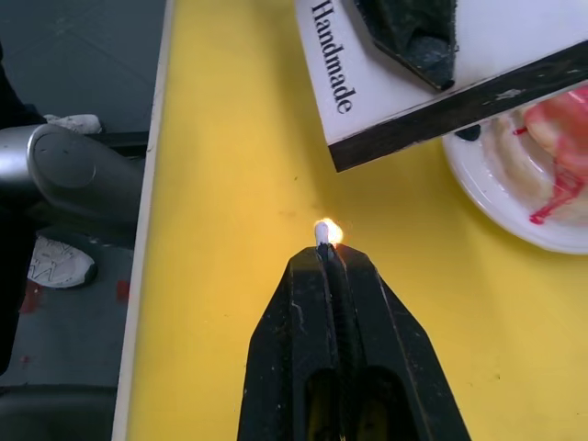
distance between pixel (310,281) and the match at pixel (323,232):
4 cm
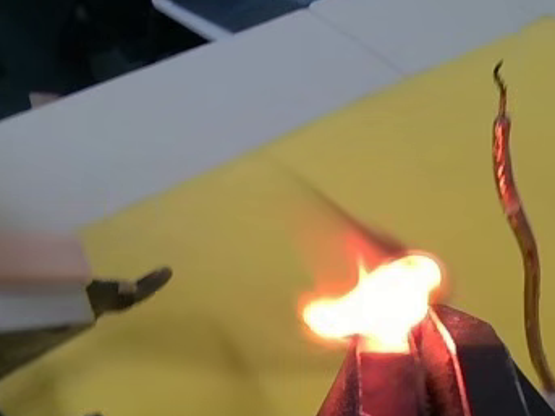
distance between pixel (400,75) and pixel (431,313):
45 cm
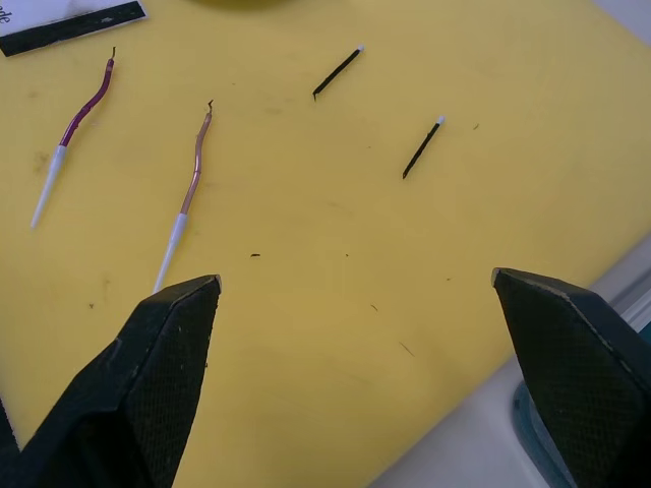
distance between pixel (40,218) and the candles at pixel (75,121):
5 cm
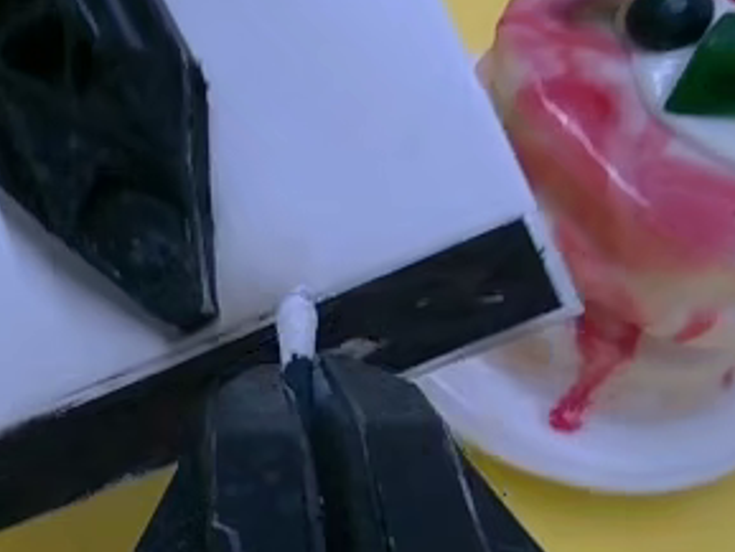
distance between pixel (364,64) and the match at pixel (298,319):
3 cm
